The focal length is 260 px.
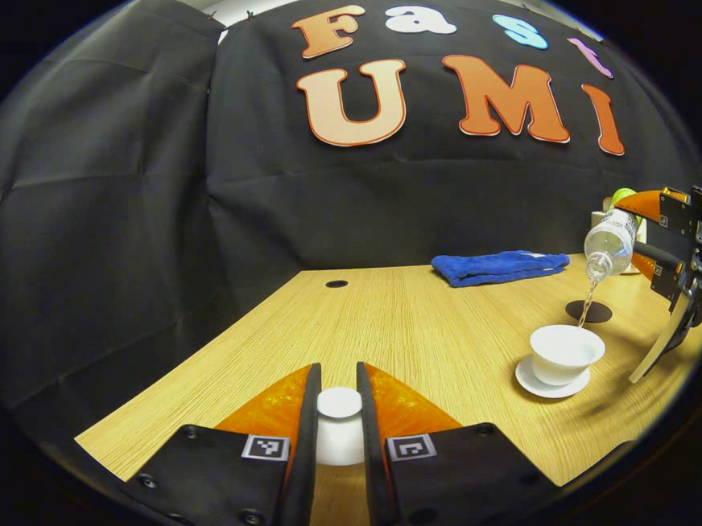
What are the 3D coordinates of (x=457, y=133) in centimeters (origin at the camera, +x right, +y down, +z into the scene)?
(28.4, -37.8, 55.2)

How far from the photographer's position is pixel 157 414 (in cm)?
16.6

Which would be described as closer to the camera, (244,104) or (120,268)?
(120,268)

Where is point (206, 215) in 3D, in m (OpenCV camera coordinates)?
(-0.388, -0.147, 0.606)

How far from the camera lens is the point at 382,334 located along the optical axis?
0.37m

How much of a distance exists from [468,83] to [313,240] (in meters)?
0.68

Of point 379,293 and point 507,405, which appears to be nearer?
point 507,405

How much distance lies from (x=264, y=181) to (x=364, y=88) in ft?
1.33

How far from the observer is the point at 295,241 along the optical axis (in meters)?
0.70

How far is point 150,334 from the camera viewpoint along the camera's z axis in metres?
0.40

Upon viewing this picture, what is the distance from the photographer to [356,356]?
0.32 metres

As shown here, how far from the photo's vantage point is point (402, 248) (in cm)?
68.6

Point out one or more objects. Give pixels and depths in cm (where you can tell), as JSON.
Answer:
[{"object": "dark round coaster", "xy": [601, 312]}, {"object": "small white teacup lid", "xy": [339, 430], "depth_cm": 8.5}, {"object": "folded blue cloth", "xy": [500, 268], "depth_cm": 51.2}, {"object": "pale wooden table", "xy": [398, 335], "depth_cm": 36.0}, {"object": "white porcelain teacup", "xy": [566, 352]}]

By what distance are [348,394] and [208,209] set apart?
2.242ft

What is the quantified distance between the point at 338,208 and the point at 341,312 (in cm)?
33.5

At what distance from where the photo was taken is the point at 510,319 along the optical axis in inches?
13.85

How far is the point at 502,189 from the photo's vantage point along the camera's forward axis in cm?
57.9

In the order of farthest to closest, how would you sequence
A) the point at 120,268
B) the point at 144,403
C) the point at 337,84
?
the point at 337,84
the point at 120,268
the point at 144,403
